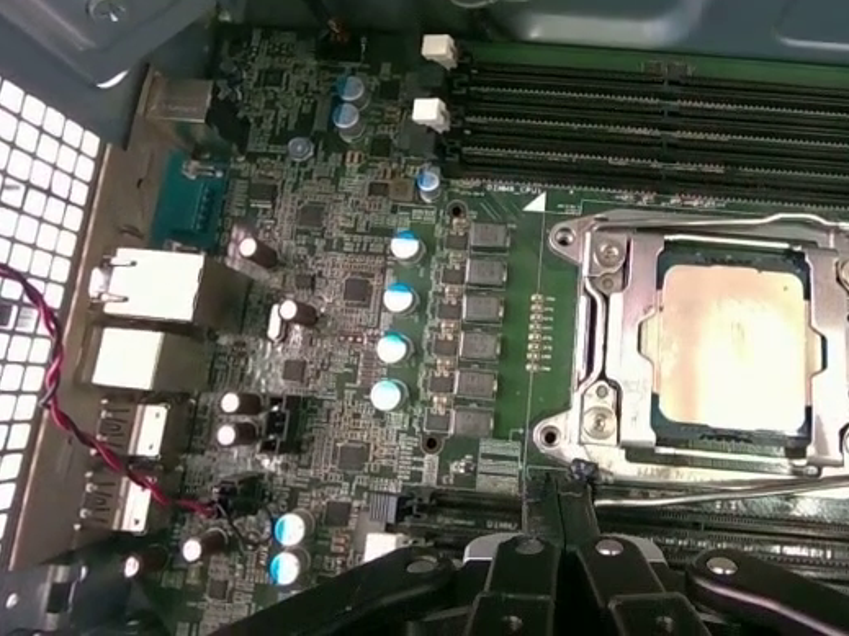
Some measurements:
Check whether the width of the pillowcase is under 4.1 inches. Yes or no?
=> No pillowcase in view, so I can't say.
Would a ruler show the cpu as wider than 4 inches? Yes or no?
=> no
